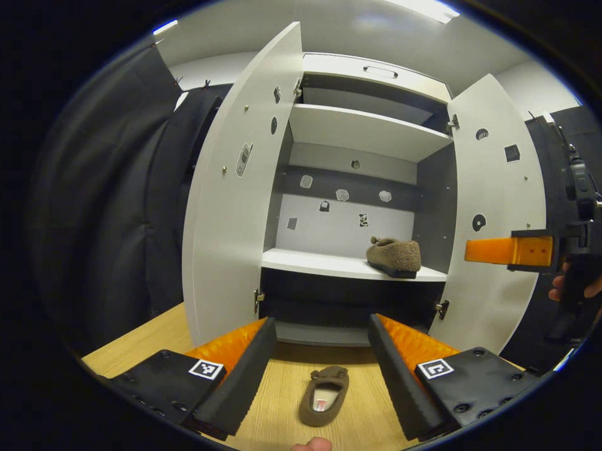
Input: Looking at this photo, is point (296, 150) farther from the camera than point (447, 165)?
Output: Yes
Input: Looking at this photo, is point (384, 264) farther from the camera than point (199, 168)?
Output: Yes
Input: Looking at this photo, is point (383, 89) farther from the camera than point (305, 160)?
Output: No
